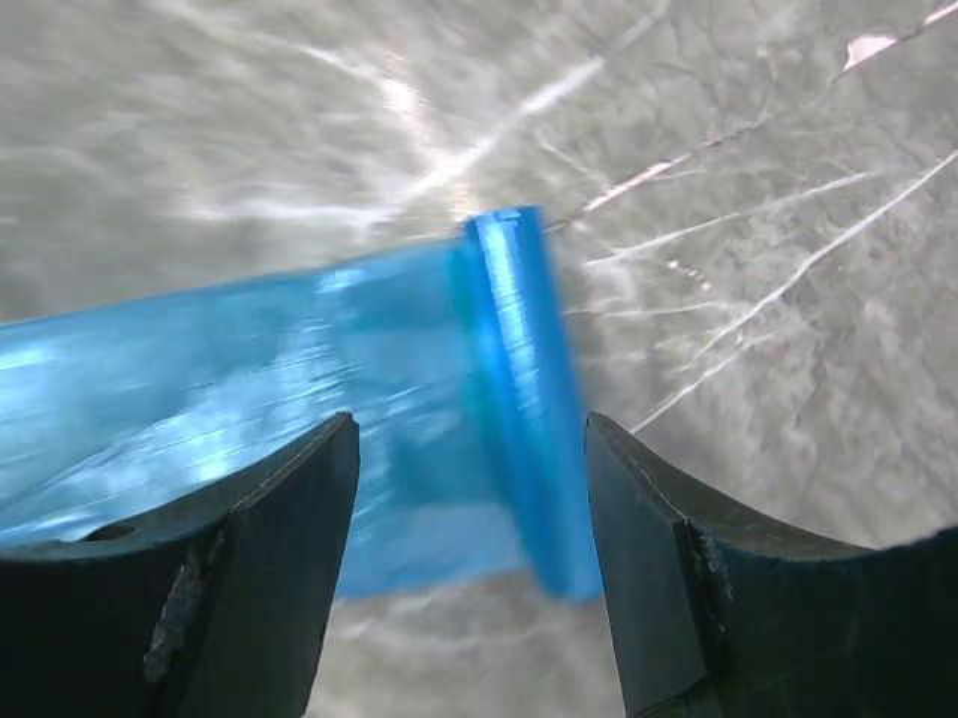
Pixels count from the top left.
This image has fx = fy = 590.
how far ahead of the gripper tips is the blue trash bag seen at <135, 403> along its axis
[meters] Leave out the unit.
0.038
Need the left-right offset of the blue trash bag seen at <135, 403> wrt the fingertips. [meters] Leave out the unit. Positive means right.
-0.122
